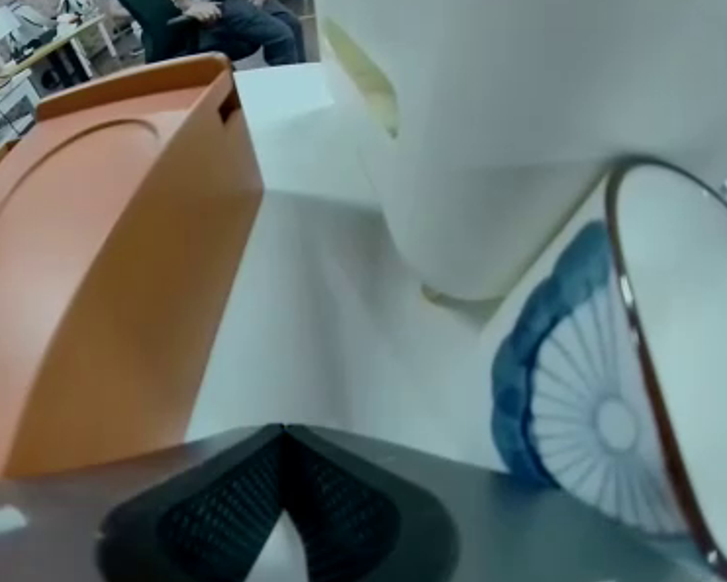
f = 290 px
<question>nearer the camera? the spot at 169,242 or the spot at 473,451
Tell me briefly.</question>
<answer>Pretty sure it's the spot at 169,242.</answer>
